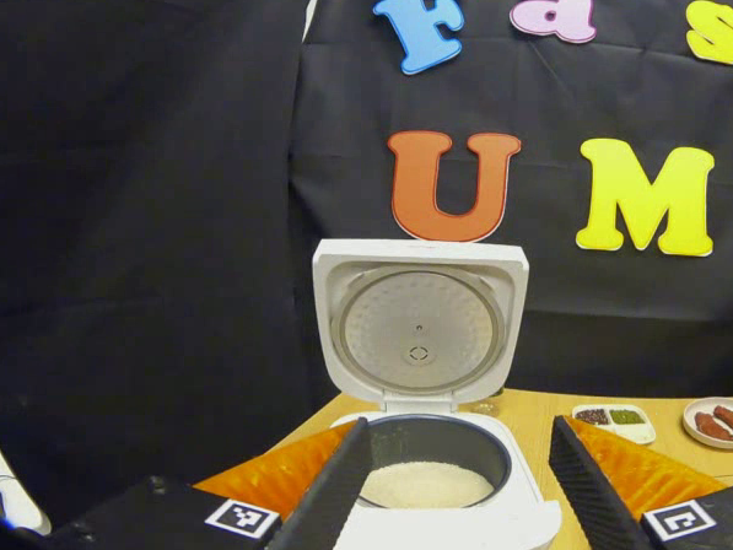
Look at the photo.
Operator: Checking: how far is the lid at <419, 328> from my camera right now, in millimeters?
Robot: The depth is 428 mm.
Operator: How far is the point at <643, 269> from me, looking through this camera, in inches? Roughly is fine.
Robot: Around 27 in.
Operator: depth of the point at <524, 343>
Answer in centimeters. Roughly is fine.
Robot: That's 82 cm.
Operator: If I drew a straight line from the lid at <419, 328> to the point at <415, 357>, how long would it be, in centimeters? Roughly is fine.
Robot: roughly 5 cm
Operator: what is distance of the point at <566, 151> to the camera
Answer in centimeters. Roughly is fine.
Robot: It's roughly 72 cm from the lens.
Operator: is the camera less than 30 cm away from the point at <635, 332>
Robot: no
